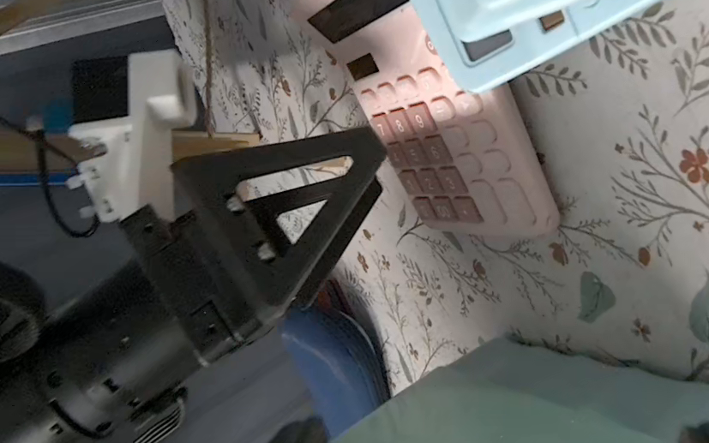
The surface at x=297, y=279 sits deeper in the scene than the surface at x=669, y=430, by 2 inches.
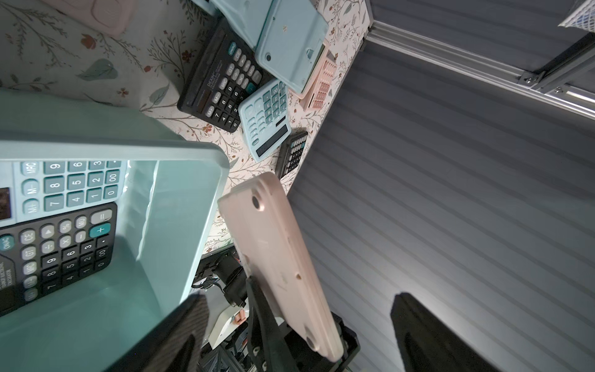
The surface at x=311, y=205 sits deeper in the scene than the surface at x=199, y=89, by 21 inches.
